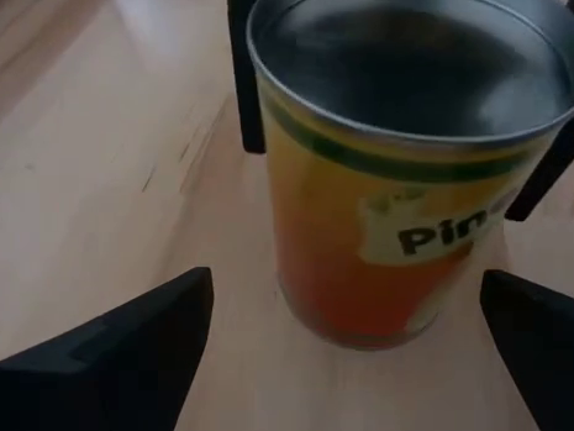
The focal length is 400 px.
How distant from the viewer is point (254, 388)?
0.13 m

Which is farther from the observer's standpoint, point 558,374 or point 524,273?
point 524,273

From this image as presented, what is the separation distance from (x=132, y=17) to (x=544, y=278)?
293 millimetres

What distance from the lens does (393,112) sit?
8.0cm

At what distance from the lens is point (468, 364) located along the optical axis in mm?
134

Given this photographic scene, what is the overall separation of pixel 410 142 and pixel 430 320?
0.294 ft

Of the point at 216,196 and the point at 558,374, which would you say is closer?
the point at 558,374

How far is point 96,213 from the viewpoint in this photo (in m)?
0.18

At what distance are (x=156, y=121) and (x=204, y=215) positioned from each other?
7.0 centimetres

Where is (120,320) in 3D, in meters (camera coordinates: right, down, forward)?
(-0.029, 0.018, 0.072)

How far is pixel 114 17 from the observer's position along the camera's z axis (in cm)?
28.1

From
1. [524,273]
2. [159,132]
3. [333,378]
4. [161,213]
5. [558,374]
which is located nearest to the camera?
[558,374]

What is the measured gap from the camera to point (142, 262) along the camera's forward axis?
164 millimetres

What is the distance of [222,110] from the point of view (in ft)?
0.72

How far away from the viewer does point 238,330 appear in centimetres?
14.5

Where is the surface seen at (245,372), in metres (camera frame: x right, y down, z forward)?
(-0.014, 0.053, 0.136)

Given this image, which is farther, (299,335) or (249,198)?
(249,198)

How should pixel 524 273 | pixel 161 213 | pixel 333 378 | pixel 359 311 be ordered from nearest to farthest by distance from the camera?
pixel 359 311 < pixel 333 378 < pixel 524 273 < pixel 161 213

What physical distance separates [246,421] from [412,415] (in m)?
0.05

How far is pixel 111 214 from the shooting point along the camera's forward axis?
0.588ft

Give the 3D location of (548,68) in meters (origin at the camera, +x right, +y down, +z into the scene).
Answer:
(0.056, -0.031, 0.081)
